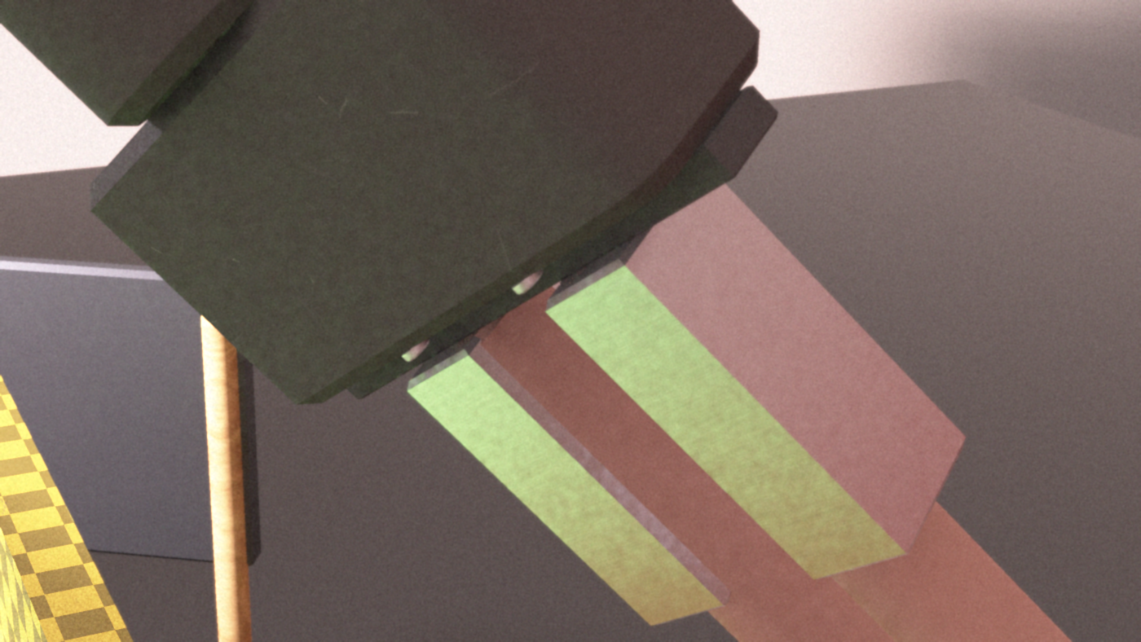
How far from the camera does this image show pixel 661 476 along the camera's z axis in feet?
0.949

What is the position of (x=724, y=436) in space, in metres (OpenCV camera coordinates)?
(0.022, 0.017, 0.258)

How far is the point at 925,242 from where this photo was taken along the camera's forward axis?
4339 millimetres

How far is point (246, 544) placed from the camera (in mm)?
1518

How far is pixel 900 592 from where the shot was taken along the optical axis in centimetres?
26.8

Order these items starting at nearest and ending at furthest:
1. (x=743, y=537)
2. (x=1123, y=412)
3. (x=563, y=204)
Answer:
(x=563, y=204) → (x=743, y=537) → (x=1123, y=412)

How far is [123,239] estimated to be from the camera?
0.293 metres

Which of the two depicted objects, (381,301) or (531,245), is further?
(381,301)

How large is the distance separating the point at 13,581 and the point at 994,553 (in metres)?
2.487

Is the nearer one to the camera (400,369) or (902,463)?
(902,463)

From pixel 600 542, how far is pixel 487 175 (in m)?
0.085

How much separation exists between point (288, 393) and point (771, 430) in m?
0.090

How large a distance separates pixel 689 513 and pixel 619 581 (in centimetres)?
2.0

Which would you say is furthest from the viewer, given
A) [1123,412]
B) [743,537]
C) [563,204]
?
[1123,412]

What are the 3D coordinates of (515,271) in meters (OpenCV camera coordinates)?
(-0.008, -0.007, 0.245)

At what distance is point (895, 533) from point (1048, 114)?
558.2 cm

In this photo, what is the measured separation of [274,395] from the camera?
3365 millimetres

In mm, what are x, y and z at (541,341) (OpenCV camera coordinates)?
(-5, 3, 284)

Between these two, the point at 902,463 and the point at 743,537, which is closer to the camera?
the point at 902,463

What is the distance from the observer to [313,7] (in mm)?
228

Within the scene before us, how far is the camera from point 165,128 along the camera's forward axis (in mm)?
264

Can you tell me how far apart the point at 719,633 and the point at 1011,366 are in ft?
4.146

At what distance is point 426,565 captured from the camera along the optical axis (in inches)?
108.45
